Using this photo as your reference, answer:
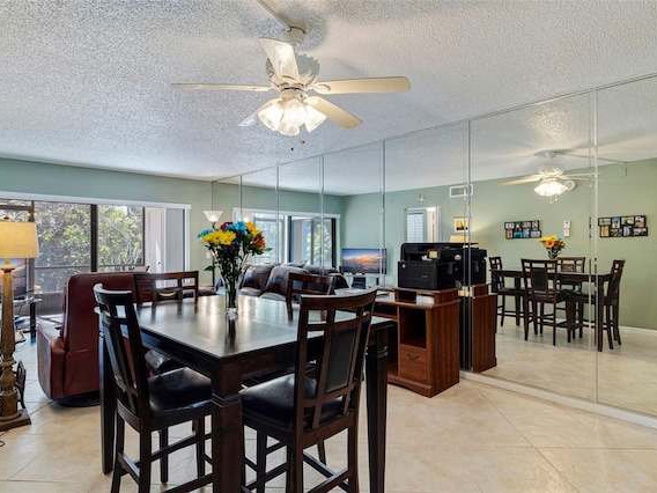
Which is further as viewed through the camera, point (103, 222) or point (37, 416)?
point (103, 222)

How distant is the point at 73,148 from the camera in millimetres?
4556

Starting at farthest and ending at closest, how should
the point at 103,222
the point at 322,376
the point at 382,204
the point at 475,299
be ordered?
the point at 103,222, the point at 382,204, the point at 475,299, the point at 322,376

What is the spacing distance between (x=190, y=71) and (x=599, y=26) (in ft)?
8.20

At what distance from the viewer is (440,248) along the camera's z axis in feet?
12.8

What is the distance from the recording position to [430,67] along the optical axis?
2.63m

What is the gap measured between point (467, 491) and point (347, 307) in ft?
4.51

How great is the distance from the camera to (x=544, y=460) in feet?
7.71

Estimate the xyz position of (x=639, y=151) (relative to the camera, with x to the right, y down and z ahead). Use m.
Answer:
(2.63, -0.81, 3.34)

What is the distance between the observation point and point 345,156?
16.8 ft

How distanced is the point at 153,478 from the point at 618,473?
103 inches

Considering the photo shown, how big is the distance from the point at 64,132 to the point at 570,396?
17.7ft

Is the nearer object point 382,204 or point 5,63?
point 5,63

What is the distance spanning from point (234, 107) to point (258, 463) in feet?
9.08

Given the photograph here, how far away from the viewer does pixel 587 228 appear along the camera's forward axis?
3.27 m

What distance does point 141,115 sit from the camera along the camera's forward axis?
11.2ft

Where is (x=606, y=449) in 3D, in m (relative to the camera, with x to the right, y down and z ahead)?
(1.76, 1.29, 2.49)

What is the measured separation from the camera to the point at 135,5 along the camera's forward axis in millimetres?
1867

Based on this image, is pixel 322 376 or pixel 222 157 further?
pixel 222 157

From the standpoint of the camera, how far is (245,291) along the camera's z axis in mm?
5347

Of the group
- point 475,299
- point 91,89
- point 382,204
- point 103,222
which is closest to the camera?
point 91,89

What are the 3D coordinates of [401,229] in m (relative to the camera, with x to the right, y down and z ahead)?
(0.87, -0.20, 4.59)

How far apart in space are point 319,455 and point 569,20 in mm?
2777
